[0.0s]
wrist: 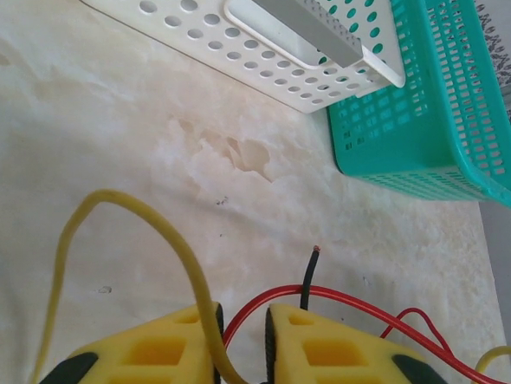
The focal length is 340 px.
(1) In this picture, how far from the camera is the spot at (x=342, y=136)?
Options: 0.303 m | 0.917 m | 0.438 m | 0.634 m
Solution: 0.303 m
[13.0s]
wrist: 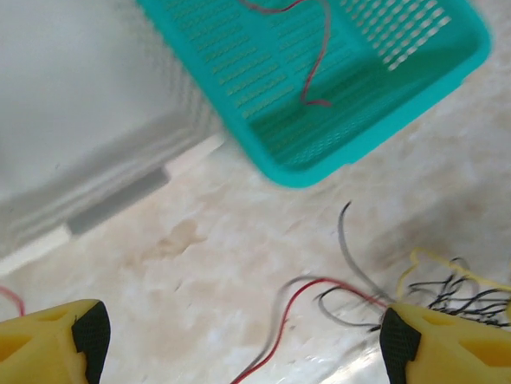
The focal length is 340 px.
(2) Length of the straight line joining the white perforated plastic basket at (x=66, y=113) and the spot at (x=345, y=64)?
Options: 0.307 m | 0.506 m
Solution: 0.307 m
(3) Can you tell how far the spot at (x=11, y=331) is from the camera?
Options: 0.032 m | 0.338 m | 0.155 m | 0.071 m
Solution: 0.071 m
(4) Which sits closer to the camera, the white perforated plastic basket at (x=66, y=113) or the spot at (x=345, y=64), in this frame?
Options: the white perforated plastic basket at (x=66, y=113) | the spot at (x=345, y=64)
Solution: the white perforated plastic basket at (x=66, y=113)
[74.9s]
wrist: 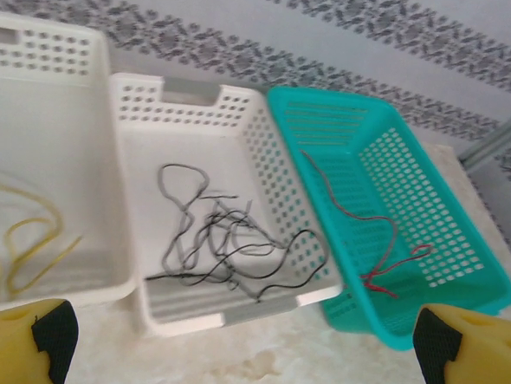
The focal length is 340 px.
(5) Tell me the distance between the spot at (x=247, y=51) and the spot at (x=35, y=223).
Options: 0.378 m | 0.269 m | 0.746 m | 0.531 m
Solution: 0.378 m
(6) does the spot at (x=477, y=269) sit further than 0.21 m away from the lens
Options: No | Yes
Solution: Yes
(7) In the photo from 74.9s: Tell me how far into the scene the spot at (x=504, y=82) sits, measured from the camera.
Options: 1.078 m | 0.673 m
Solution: 0.673 m
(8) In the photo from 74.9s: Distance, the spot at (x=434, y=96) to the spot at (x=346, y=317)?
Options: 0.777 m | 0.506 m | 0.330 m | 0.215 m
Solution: 0.506 m
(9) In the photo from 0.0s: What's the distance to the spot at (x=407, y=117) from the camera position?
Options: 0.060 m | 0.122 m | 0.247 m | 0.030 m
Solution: 0.247 m
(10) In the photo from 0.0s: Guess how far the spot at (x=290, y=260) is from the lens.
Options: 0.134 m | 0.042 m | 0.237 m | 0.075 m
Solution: 0.237 m
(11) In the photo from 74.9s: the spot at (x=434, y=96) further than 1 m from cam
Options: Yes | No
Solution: No
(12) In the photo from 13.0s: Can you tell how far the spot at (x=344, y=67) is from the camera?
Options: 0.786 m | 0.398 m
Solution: 0.398 m
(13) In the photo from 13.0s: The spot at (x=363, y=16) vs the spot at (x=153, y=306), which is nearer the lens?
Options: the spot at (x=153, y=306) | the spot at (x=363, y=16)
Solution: the spot at (x=153, y=306)
